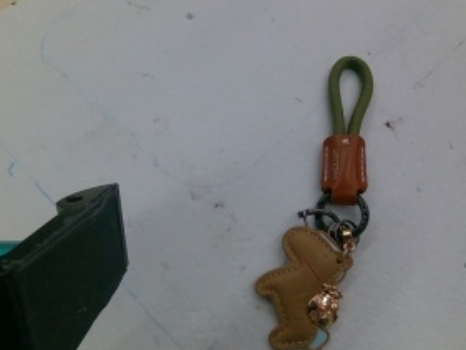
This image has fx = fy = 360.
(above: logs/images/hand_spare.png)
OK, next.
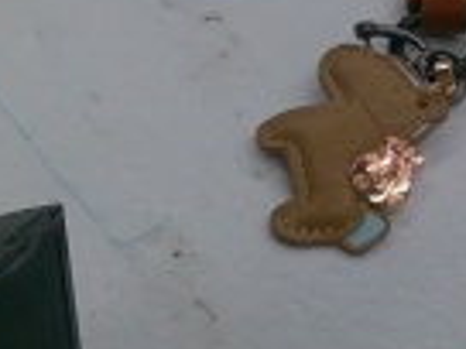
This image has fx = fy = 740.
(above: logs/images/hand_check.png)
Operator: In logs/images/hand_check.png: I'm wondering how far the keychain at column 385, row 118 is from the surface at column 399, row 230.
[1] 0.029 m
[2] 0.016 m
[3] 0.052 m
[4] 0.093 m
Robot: 1
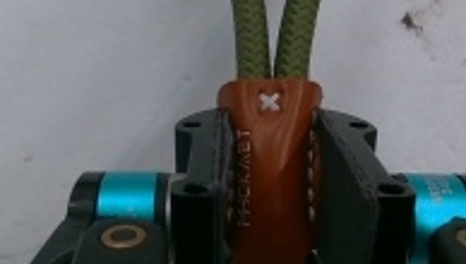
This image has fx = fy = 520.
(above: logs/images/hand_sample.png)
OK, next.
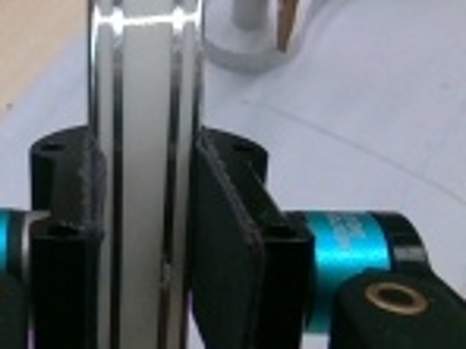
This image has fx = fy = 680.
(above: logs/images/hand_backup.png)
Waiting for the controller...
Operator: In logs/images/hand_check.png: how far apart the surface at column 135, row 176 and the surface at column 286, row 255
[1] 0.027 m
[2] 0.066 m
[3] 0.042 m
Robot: 3
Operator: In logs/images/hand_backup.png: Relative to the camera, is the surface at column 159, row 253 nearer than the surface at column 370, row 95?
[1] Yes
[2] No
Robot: 1
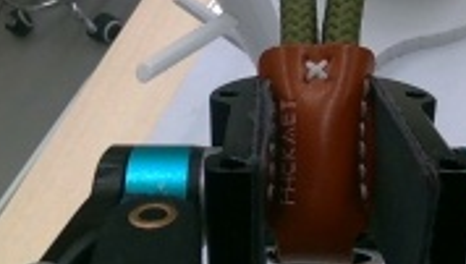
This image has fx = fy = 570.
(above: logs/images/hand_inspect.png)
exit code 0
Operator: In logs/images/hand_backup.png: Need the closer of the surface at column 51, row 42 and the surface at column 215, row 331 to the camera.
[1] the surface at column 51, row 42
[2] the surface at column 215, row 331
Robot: 2
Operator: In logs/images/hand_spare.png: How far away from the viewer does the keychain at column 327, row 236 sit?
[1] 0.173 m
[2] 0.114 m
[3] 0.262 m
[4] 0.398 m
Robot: 1
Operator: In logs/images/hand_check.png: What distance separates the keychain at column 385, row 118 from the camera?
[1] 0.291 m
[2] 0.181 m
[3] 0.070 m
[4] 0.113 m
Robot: 2
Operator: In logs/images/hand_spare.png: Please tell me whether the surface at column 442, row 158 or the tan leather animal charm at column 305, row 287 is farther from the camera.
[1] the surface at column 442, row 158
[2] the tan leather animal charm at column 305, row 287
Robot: 1
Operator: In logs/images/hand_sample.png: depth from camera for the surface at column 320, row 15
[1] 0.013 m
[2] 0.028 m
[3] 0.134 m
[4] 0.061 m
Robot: 3
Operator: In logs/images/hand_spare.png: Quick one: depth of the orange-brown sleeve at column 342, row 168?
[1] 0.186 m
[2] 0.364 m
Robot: 1
